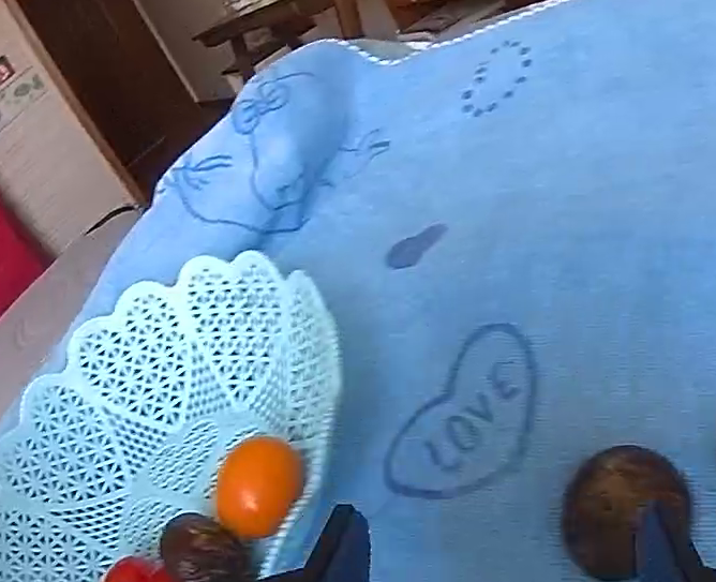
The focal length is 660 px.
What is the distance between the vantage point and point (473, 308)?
0.288m

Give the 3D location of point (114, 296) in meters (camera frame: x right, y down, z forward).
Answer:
(-0.151, 0.001, 0.387)

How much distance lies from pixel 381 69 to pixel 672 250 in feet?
1.144

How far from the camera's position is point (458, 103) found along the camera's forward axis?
17.55 inches

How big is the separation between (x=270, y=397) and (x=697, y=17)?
1.121 feet

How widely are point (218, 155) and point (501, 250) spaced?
222 millimetres

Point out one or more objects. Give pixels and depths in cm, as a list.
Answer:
- orange kumquat [258, 485]: 24.4 cm
- dark wrinkled fruit [205, 554]: 23.1 cm
- pale blue lattice basket [157, 372]: 34.6 cm

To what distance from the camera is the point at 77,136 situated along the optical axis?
134.89 inches

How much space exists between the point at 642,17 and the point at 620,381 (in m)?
0.285

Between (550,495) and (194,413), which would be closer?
(550,495)

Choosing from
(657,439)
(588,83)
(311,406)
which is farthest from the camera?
(588,83)

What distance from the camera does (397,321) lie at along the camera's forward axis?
0.308 m

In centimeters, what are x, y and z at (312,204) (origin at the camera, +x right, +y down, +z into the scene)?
(-3.1, -5.7, 43.5)

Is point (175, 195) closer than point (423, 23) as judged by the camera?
Yes

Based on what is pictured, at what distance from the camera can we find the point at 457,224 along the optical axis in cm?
34.3

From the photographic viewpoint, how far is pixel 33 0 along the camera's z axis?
4624 millimetres

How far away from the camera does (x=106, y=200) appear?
356.4 centimetres

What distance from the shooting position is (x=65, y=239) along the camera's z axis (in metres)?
3.476
